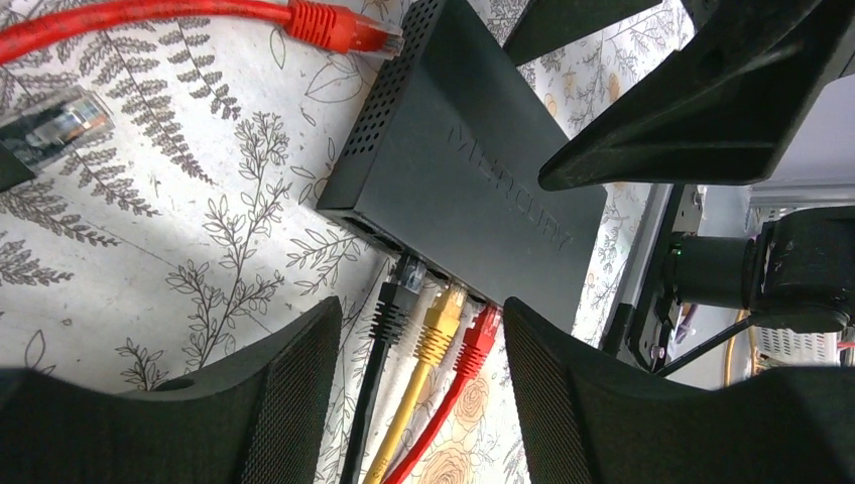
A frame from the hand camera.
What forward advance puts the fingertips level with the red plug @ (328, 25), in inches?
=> 2.7 inches
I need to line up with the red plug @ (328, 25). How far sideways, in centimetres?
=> 3.2 centimetres left
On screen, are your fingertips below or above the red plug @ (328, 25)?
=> below
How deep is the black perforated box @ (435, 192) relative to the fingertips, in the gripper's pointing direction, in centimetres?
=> 3.8 centimetres
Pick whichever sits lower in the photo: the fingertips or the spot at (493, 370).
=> the spot at (493, 370)
